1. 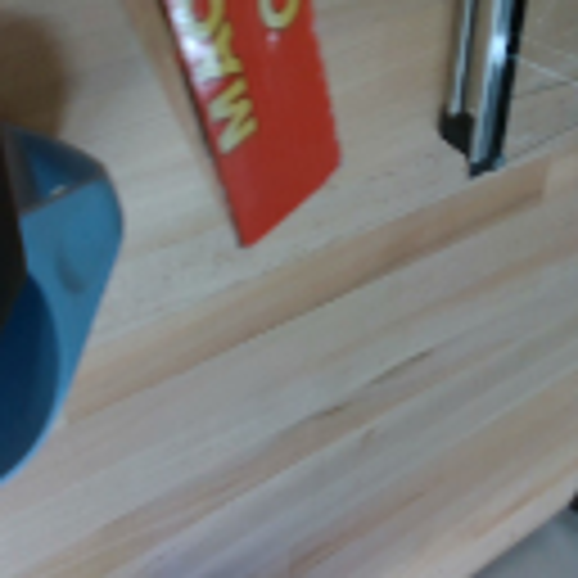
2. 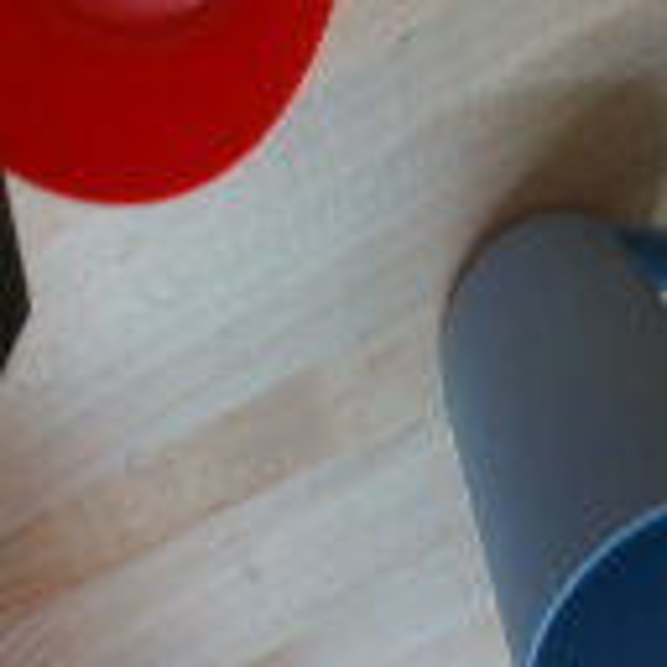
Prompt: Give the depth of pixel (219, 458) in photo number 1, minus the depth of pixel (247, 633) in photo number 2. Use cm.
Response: 12.1 cm.

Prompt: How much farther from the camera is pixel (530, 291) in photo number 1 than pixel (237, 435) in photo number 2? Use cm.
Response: 27.9 cm.

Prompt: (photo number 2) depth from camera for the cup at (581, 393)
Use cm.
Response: About 17.7 cm.

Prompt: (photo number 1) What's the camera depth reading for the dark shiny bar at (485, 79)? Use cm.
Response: About 34.8 cm.

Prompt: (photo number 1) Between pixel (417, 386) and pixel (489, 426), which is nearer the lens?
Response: Pixel (417, 386).

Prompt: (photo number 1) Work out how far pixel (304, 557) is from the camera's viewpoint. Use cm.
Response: About 51.1 cm.

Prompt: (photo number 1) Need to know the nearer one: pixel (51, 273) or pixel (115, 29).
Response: Pixel (51, 273).

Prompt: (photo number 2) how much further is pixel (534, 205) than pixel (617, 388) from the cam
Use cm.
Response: About 5.2 cm.

